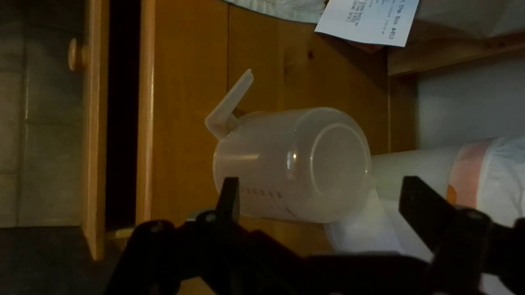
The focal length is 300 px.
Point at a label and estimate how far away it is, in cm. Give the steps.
Location: (372, 21)
Edges: (322, 15), (412, 23)
Size in the image = √((412 − 322)² + (23 − 15)²) = 90 px
Physical size ≈ 12.1 cm
Distance = focal length × physical size ÷ size in the image = 300 × 12.1 ÷ 90 = 40.3 cm
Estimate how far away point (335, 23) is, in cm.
41.2
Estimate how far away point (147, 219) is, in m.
0.29
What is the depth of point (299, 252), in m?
0.39
